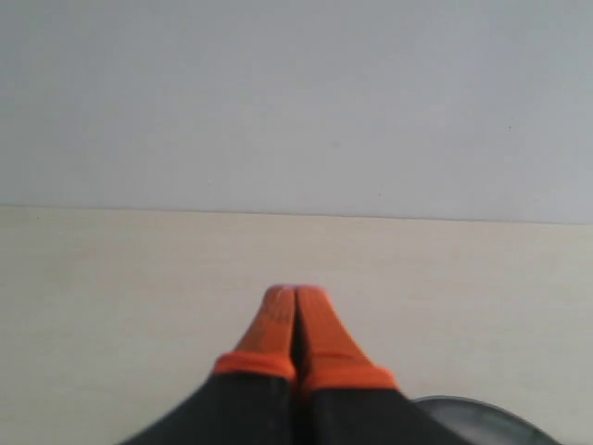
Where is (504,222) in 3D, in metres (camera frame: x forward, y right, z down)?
(0.726, 0.331, 0.032)

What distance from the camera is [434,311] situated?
0.569 meters

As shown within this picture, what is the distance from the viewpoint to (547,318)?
1.900 ft

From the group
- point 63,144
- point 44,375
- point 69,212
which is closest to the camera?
point 44,375

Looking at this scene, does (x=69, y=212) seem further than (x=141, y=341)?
Yes

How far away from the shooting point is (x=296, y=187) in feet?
2.155

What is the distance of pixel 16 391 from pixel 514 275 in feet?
1.993

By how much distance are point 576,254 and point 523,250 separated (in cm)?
8.2

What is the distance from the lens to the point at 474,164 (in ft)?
2.135

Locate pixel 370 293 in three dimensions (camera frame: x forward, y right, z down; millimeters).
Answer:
(582, 96, 117)

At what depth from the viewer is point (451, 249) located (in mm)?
665

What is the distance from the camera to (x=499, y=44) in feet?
1.781

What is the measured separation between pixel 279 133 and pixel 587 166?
451 millimetres

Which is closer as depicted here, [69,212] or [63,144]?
[63,144]

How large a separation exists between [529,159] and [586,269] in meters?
0.179

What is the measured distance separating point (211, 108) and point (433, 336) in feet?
1.260

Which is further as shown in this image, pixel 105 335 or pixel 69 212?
pixel 69 212

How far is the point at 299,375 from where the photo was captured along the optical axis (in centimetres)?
10.1

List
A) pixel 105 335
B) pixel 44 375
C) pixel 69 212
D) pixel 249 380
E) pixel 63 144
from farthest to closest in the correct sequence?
1. pixel 69 212
2. pixel 63 144
3. pixel 105 335
4. pixel 44 375
5. pixel 249 380

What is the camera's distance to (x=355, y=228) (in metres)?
0.681

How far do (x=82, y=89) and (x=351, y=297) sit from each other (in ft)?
1.350

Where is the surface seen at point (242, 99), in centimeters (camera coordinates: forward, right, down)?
(56.5, -6.5, -12.7)

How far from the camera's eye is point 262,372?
77 millimetres
